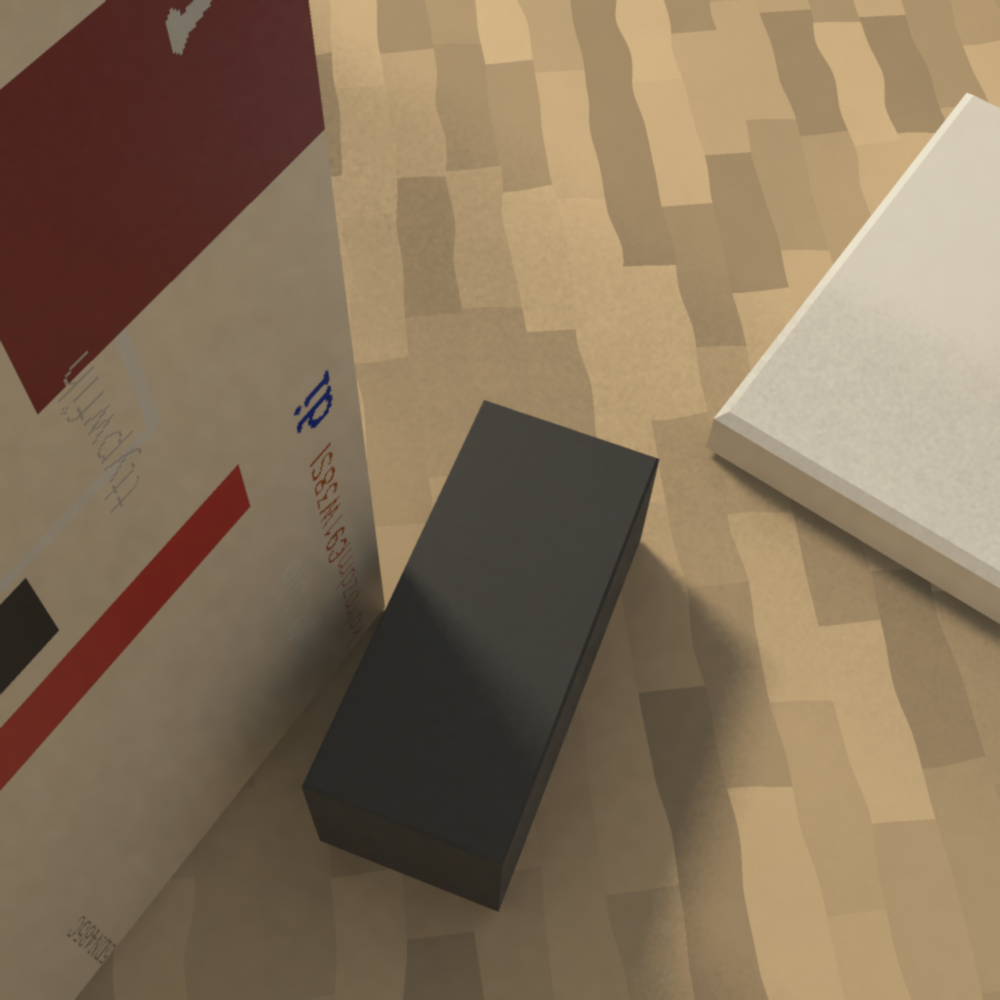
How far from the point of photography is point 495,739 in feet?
0.734

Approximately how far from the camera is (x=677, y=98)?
0.338 m

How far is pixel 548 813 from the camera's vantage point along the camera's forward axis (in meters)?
0.251

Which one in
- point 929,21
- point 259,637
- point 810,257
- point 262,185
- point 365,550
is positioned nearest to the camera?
point 262,185

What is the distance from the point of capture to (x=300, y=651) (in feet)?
0.790

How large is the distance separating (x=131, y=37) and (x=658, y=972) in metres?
0.179

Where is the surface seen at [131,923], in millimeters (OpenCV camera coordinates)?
(-63, 73, 238)

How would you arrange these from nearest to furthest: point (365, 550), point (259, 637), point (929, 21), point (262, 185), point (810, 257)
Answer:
point (262, 185), point (259, 637), point (365, 550), point (810, 257), point (929, 21)

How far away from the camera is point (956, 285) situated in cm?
29.3

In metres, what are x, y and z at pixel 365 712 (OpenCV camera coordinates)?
(-0.022, 0.035, 0.226)

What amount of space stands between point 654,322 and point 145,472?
16.6 centimetres

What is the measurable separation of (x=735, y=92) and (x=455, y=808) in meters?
0.203

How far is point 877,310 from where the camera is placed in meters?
0.289

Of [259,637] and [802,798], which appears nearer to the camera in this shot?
[259,637]

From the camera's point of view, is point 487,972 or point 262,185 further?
point 487,972

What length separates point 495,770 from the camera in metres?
0.221

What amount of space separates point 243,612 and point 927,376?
151 millimetres

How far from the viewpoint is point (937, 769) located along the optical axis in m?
0.257

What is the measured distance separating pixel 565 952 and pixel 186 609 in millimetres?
96

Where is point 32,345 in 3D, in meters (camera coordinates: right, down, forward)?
(-0.044, -0.015, 0.131)

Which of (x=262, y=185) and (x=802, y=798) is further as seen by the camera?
(x=802, y=798)

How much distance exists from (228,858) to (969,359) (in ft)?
0.577

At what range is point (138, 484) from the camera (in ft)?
0.532
